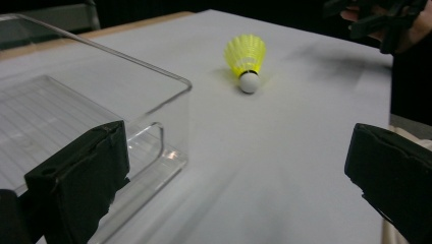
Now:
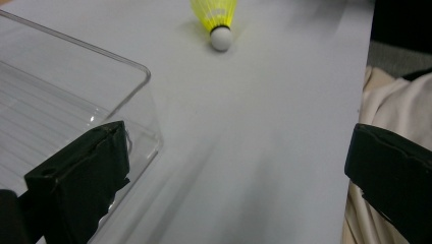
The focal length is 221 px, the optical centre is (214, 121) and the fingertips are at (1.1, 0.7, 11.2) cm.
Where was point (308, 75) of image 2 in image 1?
[331, 120]
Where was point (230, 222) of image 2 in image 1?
out of view
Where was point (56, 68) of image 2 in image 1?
[103, 88]
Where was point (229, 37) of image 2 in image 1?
[256, 81]
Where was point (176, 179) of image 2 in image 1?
[197, 197]
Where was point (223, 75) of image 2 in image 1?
[249, 113]
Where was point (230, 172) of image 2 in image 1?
[252, 198]
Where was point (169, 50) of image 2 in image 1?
[201, 87]
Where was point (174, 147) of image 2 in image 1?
[198, 168]
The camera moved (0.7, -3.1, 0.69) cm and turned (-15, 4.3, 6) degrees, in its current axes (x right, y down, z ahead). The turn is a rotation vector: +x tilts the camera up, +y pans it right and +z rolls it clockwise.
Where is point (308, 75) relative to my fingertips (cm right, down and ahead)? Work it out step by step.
Same point in image 1: (331, 120)
Lens distortion: small
Without the rotation = (331, 120) rotated by (15, -4.3, -6) degrees = (311, 50)
Disparity in y = 50 - 75 = -25 px
Pixels from centre = 50 - 121 = -71 px
Depth = (focal length * move down - pixels from centre * move ahead) / disparity = (221 * (-3.1) - (-71) * 0.69) / (-25) = (-685.1 - (-48.99)) / (-25) = -636.11 / (-25) = 25.4 cm
Right of the camera = (x - centre x) * depth / focal length = (308 - 214) * 25.4 / 221 = 10.8 cm
Down from the camera = (y - centre y) * depth / focal length = (75 - 121) * 25.4 / 221 = -5.3 cm
Offset = (right, down, depth) - fingertips = (10.8, -5.3, 25.4) - (1.1, 0.7, 11.2) = (9.7, -6.0, 14.2) cm
Between the fingers? no
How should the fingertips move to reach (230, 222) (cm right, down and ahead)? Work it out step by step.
Same point in image 1: out of view, so can't triangulate
Depth by eye ~ 15.8 cm
Right of the camera = (x - centre x) * depth / focal length = (230 - 214) * 15.8 / 221 = 1.1 cm
Down from the camera = (y - centre y) * depth / focal length = (222 - 121) * 15.8 / 221 = 7.2 cm
Offset = (right, down, depth) - fingertips = (1.1, 7.2, 15.8) - (1.1, 0.7, 11.2) = (0.0, 6.5, 4.6) cm
Between the fingers? no
